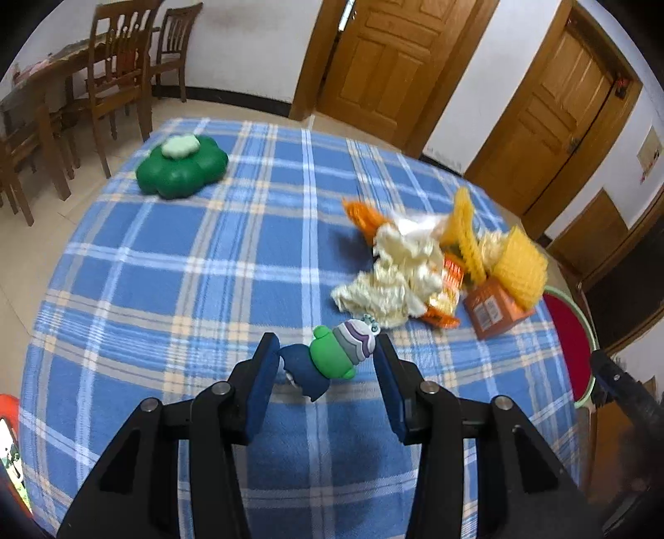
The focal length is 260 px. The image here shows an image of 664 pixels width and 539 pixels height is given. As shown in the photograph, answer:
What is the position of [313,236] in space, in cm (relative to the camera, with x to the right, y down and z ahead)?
(-1.3, -3.2, 21.6)

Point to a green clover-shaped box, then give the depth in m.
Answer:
(180, 167), 0.187 m

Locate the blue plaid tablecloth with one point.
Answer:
(186, 270)

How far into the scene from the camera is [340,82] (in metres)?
1.578

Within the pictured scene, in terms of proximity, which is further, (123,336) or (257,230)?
(257,230)

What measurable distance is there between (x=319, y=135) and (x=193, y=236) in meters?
0.253

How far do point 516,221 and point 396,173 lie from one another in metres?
2.233

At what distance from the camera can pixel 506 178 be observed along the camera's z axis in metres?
1.685

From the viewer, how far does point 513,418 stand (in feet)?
0.170

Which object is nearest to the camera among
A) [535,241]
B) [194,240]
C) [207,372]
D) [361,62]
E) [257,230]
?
[207,372]

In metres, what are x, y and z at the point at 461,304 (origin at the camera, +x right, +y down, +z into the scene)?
(0.125, 0.029, 0.218)

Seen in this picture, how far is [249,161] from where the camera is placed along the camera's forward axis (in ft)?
0.847

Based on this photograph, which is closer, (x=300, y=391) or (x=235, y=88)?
(x=300, y=391)

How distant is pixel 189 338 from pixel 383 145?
1.970 metres

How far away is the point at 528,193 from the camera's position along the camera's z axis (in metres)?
1.701

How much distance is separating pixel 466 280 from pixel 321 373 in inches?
7.85

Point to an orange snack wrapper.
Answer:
(446, 290)

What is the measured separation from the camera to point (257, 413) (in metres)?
0.073

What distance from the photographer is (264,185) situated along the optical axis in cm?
23.9

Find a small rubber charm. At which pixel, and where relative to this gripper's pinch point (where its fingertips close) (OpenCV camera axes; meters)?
(329,360), offset (0.001, 0.003, -0.025)

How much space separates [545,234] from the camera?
5.526 feet

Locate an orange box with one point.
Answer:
(493, 311)
